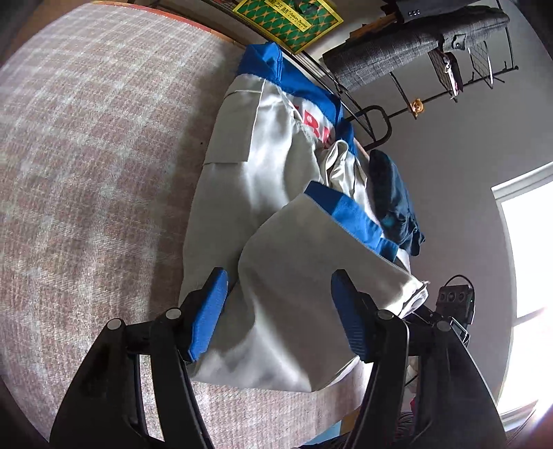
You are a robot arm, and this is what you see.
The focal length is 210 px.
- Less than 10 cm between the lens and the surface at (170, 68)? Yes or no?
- No.
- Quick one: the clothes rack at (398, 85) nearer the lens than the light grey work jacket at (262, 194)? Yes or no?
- No.
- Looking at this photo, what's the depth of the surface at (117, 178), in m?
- Approx. 0.137 m.
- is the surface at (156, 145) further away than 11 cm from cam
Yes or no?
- Yes.
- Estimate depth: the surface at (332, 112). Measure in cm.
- Approx. 40.4 cm.
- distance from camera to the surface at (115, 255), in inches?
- Approx. 4.9 in.
